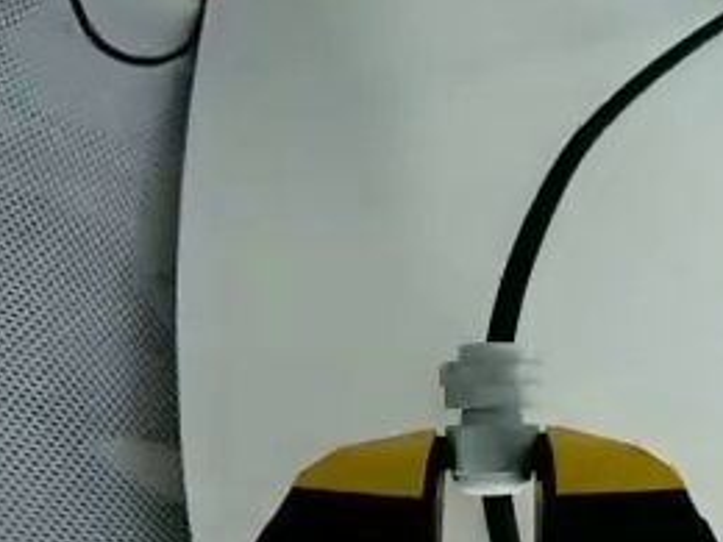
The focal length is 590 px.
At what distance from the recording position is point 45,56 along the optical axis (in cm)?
24.2

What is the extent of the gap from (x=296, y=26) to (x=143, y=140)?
9.5 cm

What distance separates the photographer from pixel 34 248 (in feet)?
0.760

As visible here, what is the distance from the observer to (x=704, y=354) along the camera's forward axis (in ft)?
0.521

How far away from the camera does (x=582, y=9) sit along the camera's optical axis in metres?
0.213

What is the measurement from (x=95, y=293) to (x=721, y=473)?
24.9cm

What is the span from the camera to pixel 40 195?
0.237 meters

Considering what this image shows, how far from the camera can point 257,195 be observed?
235mm

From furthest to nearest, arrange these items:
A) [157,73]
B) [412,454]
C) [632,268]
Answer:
[157,73]
[632,268]
[412,454]

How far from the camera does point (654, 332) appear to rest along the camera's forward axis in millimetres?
167

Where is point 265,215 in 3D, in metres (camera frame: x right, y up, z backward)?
(-0.038, 0.021, -0.231)

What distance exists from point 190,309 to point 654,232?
174 mm

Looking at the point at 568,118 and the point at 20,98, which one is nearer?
the point at 568,118

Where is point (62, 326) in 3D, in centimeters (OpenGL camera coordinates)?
(-13.0, -2.9, -23.2)

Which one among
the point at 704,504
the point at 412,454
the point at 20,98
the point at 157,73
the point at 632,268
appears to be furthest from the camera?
the point at 157,73

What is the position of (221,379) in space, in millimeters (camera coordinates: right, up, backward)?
(-52, -41, -213)

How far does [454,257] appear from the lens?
0.198 m

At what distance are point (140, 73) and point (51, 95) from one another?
53 mm

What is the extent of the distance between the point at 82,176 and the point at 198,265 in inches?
3.07

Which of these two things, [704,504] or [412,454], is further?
[704,504]

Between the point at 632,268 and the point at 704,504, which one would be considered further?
the point at 632,268

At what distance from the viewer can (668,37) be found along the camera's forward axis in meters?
0.196

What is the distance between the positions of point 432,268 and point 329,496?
0.389ft
